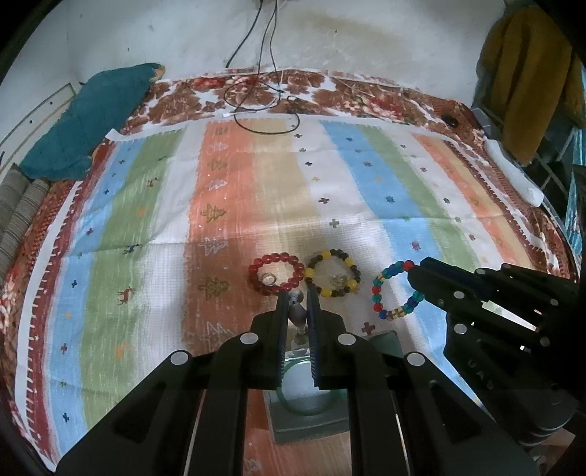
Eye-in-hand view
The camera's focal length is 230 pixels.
Query: Depth to the striped cloth seen at [256, 204], please. Give it in centimetres. A rough figure will do.
Result: 37cm
Query: So which is further, the tray seen at [311, 424] or the surface at [398, 100]?
Result: The surface at [398, 100]
Query: For this image, determine the depth of the surface at [374, 329]. Give it in centimetres. A rough figure will do.
Result: 27cm
Query: What's the depth to the surface at [206, 285], in centimetres? A rough figure will do.
Result: 27cm
Query: For the log: distance between the tray seen at [311, 424] and the striped cloth seen at [256, 204], in centimetres? A rough figure will do.
Result: 33cm
Query: distance from camera to the surface at [128, 334], in centimetres? A rough figure will do.
Result: 21cm
Query: If I'm looking through this camera, how far away is the surface at [463, 386], in centimetres? A rough figure will do.
Result: 21cm
